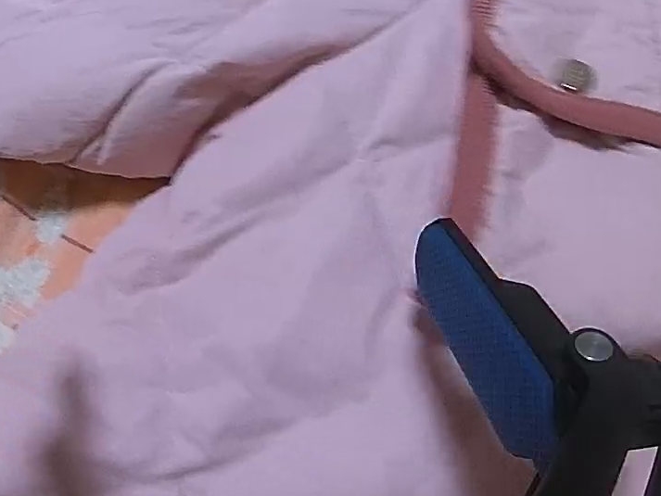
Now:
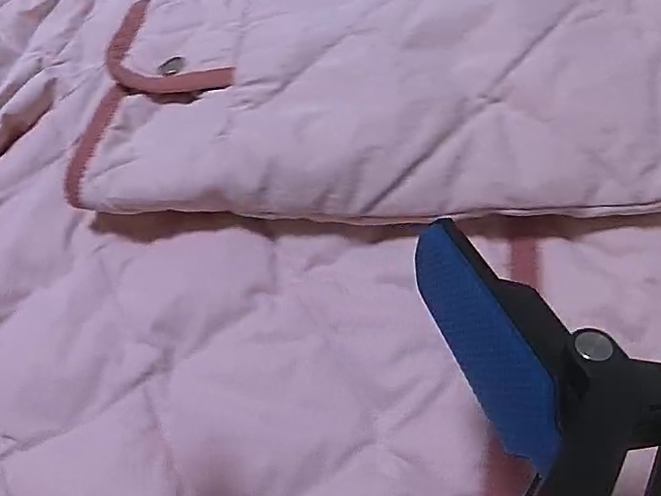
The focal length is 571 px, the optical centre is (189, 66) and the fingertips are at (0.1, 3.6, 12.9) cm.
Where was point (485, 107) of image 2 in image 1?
out of view
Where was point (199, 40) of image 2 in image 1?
[602, 42]
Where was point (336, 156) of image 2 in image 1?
out of view
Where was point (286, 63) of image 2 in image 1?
out of view
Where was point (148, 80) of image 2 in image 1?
[540, 88]
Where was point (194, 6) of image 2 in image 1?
out of view
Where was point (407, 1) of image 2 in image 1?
out of view
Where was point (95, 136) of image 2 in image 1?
[470, 177]
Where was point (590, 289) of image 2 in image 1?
out of view
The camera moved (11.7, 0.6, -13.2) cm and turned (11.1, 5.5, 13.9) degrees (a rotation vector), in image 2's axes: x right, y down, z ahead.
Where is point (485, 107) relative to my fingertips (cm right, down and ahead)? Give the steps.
In image 1: out of view, so can't triangulate
Depth ~ 18.9 cm
Right of the camera ~ 10.9 cm
Down from the camera ~ 1.5 cm
From the fingertips = (right, down, depth) - fingertips = (10.9, 1.5, 18.9) - (0.1, 3.6, 12.9) = (10.8, -2.1, 6.0) cm
Between the fingers? no
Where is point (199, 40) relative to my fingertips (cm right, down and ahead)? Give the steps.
In image 1: (602, 42)
Lens distortion: too large to triangulate
Depth ~ 30.1 cm
Right of the camera = (x - centre x) * depth / focal length = (199 - 189) * 30.1 / 571 = 0.5 cm
Down from the camera = (y - centre y) * depth / focal length = (40 - 66) * 30.1 / 571 = -1.4 cm
From the fingertips = (right, down, depth) - fingertips = (0.5, -1.4, 30.1) - (0.1, 3.6, 12.9) = (0.4, -5.0, 17.2) cm
Between the fingers? no
